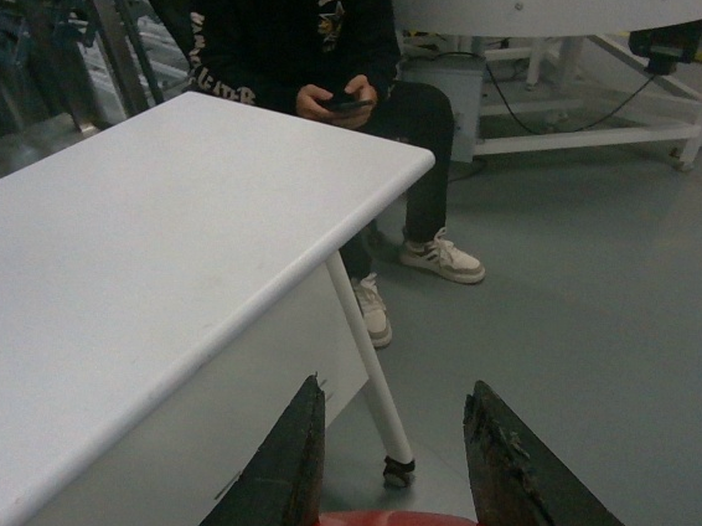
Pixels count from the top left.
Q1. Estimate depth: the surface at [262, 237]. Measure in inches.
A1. 20.3

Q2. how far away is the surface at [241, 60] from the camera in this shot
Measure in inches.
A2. 46.9

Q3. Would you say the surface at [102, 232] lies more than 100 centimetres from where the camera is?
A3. No

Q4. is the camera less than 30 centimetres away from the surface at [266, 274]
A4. No

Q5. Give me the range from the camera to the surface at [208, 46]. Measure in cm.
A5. 116.5

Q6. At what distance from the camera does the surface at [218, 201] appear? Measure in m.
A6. 0.582

